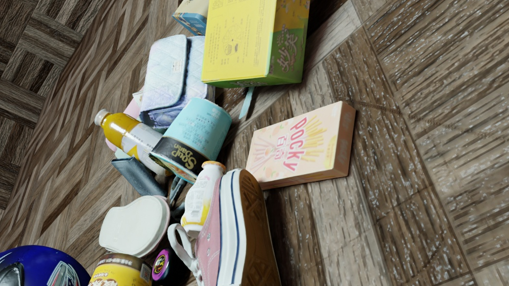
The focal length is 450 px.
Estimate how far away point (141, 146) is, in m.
0.886
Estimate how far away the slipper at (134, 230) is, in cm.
80.7
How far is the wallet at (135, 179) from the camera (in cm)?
87.1
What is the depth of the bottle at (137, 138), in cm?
85.0
